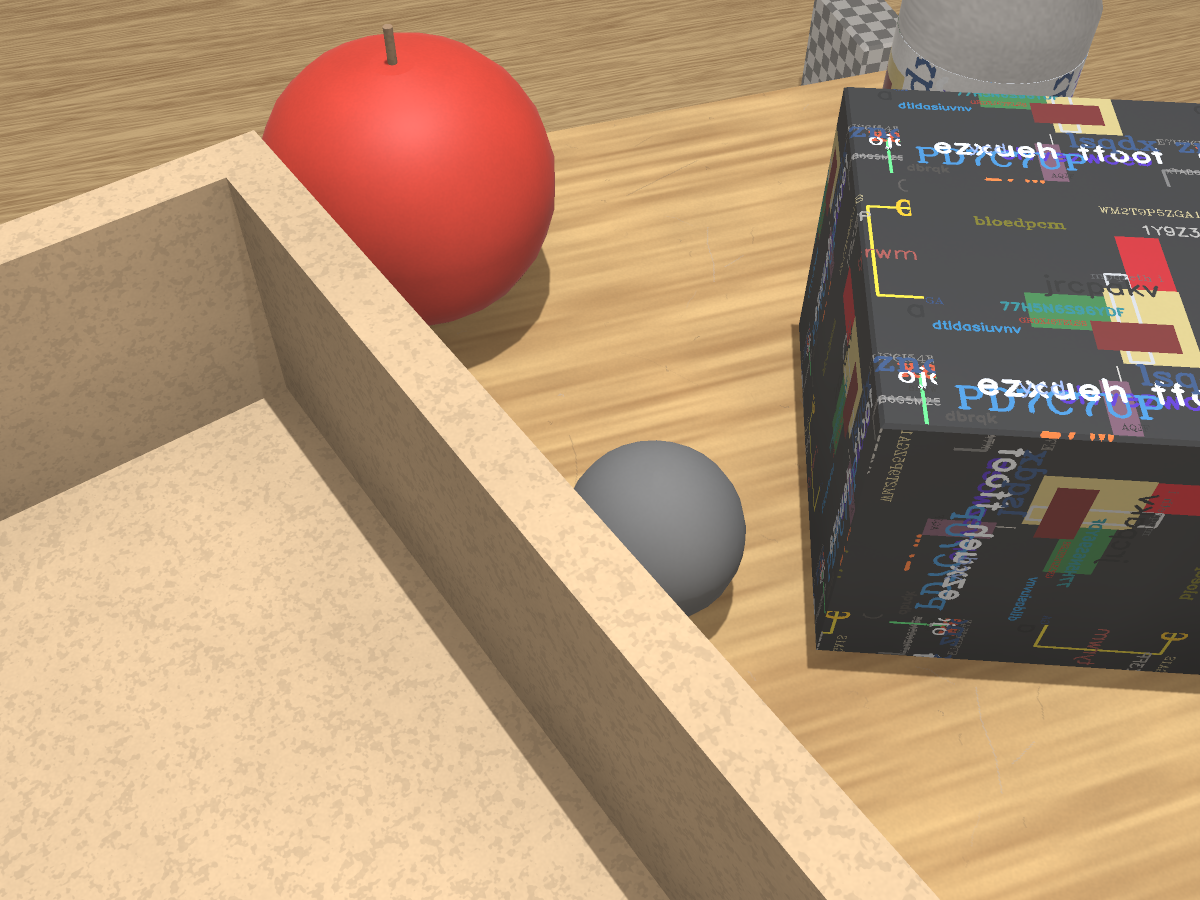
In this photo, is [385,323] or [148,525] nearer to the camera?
[385,323]

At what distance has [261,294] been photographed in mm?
303

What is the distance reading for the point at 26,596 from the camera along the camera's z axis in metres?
0.287

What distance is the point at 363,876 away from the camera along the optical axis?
0.244 metres

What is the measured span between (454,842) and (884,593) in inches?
4.21

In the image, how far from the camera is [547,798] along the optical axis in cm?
25.6

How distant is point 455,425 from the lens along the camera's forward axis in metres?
0.228

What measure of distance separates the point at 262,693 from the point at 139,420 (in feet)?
0.277

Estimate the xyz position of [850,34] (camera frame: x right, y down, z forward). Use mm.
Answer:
(326, -540, 1542)

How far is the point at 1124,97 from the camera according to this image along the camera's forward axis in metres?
1.807

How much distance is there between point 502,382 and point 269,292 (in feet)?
0.237

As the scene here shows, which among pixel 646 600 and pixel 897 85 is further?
pixel 897 85

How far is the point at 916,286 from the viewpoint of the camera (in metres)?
0.244

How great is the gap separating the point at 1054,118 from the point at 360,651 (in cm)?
20.7

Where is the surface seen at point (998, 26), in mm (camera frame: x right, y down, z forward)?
(103, -110, 307)

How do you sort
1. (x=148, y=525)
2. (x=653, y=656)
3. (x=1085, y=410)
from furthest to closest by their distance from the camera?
(x=148, y=525) → (x=1085, y=410) → (x=653, y=656)

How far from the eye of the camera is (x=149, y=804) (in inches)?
10.00
